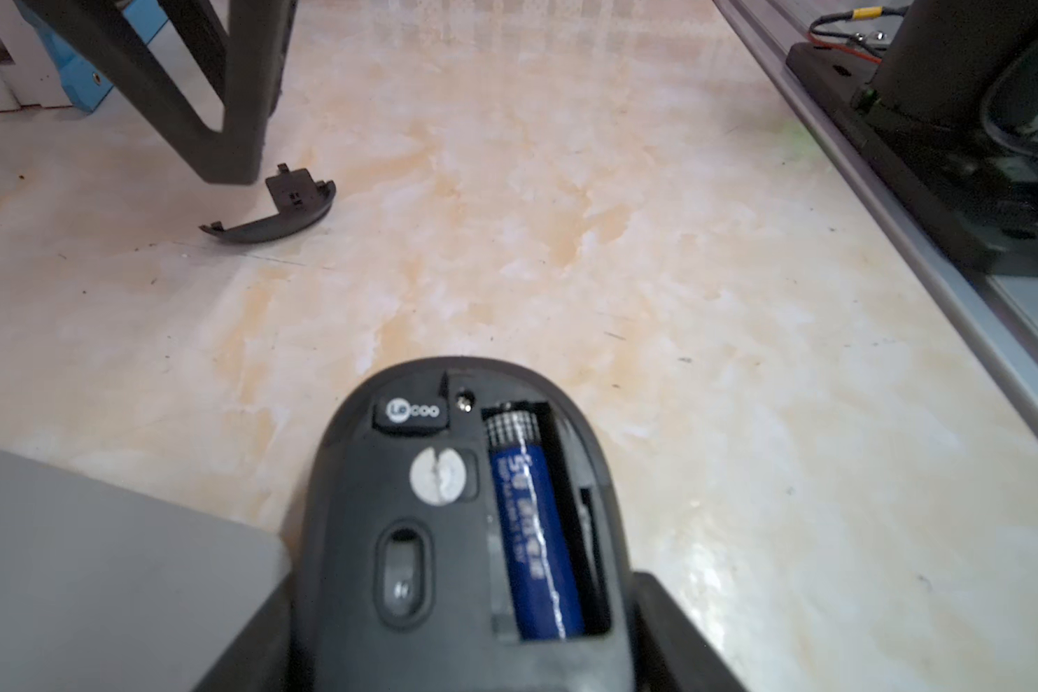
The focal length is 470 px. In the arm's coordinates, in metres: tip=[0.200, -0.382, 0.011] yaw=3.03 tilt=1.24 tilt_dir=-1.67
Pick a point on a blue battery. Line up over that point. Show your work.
Blue battery: pixel (535, 539)
Spot straight below the gripper: (465, 603)
Offset right in the image ≈ 0.013 m
Offset up in the image ≈ 0.002 m
Image right, in the arm's axes = (cos(yaw), sin(yaw)) = (cos(3.03), sin(3.03)) = (-0.994, 0.111)
Image up, in the arm's axes = (-sin(yaw), cos(yaw)) = (-0.111, -0.994)
Move = offset right * image right + offset up * image up = 0.013 * (-0.994, 0.111) + 0.002 * (-0.111, -0.994) = (-0.013, -0.001) m
Target = tip + move = (0.200, -0.382) + (-0.013, -0.001) = (0.187, -0.383) m
Distance to move = sqrt((-0.013)^2 + (-0.001)^2) = 0.013 m
Lined up to begin with (within 0.02 m)? 0.013 < 0.02, so yes
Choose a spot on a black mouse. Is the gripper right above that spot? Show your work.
Black mouse: pixel (404, 662)
Spot straight below the gripper: (465, 603)
Offset right in the image ≈ -0.008 m
Offset up in the image ≈ -0.014 m
Image right, in the arm's axes = (cos(yaw), sin(yaw)) = (cos(3.03), sin(3.03)) = (-0.994, 0.111)
Image up, in the arm's axes = (-sin(yaw), cos(yaw)) = (-0.111, -0.994)
Move = offset right * image right + offset up * image up = -0.008 * (-0.994, 0.111) + (-0.014) * (-0.111, -0.994) = (0.010, 0.013) m
Target = tip + move = (0.200, -0.382) + (0.010, 0.013) = (0.210, -0.369) m
Distance to move = sqrt(0.010^2 + 0.013^2) = 0.016 m
Lined up (within 0.02 m)? 0.016 < 0.02, so yes
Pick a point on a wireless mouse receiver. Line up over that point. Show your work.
Wireless mouse receiver: pixel (415, 412)
Spot straight below the gripper: (465, 603)
Offset right in the image ≈ -0.009 m
Offset up in the image ≈ 0.023 m
Image right, in the arm's axes = (cos(yaw), sin(yaw)) = (cos(3.03), sin(3.03)) = (-0.994, 0.111)
Image up, in the arm's axes = (-sin(yaw), cos(yaw)) = (-0.111, -0.994)
Move = offset right * image right + offset up * image up = -0.009 * (-0.994, 0.111) + 0.023 * (-0.111, -0.994) = (0.006, -0.024) m
Target = tip + move = (0.200, -0.382) + (0.006, -0.024) = (0.206, -0.406) m
Distance to move = sqrt(0.006^2 + (-0.024)^2) = 0.025 m
Lined up to begin with (within 0.02 m)? 0.025 >= 0.02, so no
